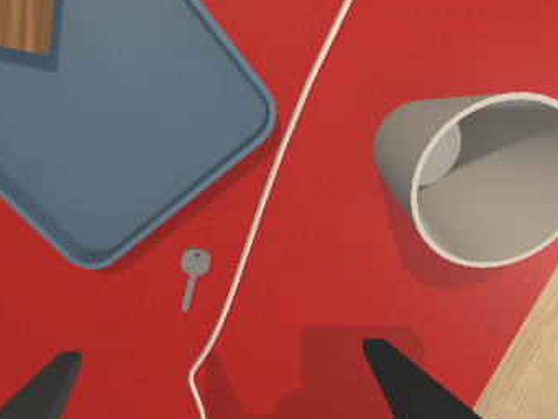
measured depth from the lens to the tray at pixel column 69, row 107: 28.0 cm
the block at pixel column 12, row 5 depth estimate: 23.7 cm
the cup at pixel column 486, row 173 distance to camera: 30.3 cm
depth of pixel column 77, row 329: 33.9 cm
